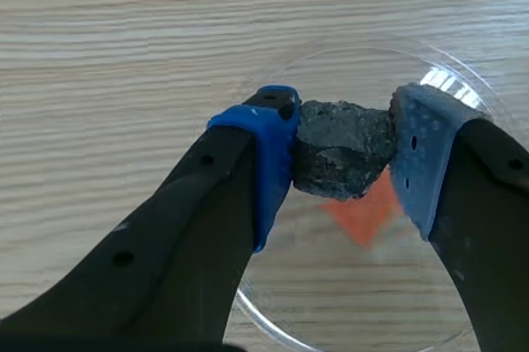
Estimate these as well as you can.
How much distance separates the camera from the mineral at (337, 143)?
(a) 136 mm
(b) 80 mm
a
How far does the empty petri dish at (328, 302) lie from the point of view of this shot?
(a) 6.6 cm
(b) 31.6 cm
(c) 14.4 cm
c
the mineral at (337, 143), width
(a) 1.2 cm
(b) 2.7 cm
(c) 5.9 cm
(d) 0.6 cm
b
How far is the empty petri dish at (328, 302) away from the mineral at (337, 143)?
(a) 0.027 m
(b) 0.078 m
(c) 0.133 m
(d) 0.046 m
d
